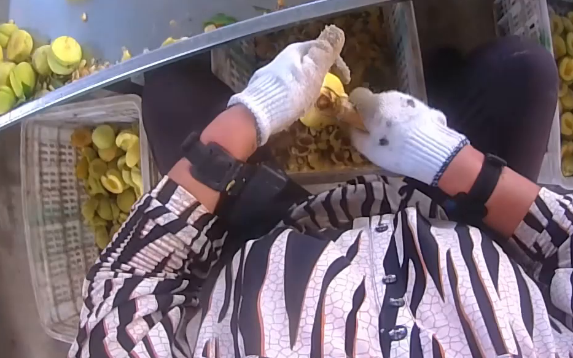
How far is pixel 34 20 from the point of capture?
566mm

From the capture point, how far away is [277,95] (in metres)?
0.337

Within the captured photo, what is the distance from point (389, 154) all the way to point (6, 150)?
1213 millimetres

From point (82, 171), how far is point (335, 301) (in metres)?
0.877

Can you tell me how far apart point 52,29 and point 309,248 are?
0.605 meters

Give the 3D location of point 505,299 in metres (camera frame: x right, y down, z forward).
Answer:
(0.159, 0.092, 0.234)

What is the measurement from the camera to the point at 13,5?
0.575 meters

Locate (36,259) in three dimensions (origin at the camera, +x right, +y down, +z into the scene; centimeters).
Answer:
(-58.3, 20.2, 73.2)

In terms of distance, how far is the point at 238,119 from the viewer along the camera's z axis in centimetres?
34.0

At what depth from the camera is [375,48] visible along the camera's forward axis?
81.1cm

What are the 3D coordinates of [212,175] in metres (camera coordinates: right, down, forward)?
(-0.068, -0.002, 0.343)

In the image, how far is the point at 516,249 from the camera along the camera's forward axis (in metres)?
0.324

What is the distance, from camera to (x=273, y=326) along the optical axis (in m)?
0.243

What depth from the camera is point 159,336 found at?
0.253 m

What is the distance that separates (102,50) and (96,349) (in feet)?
1.579

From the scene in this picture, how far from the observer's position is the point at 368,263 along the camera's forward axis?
1.041ft
